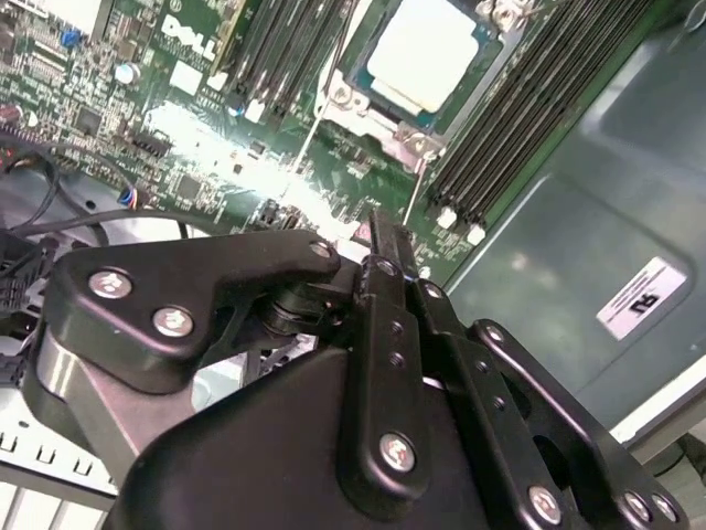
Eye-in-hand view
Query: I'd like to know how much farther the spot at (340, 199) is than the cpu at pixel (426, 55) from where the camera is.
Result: 4.2 centimeters.
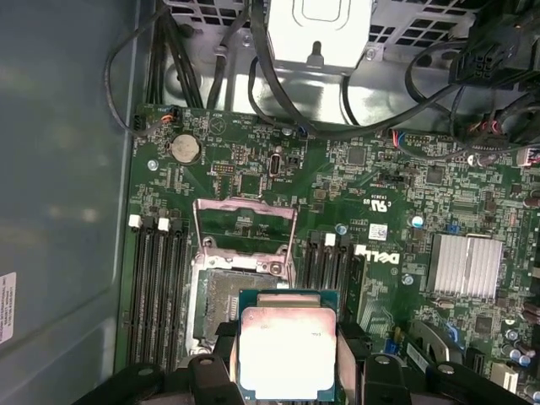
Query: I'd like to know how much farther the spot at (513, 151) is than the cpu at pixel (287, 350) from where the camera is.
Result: 9.7 centimeters.
